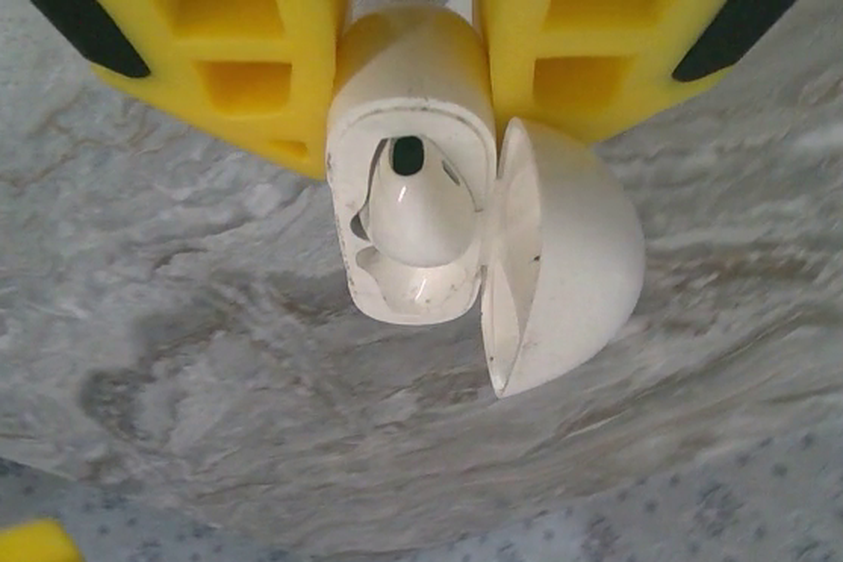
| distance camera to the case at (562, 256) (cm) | 6.2 |
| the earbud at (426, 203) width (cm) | 1.3 |
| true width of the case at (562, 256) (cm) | 4.4 |
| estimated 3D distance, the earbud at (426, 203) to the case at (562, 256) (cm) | 1.7 |
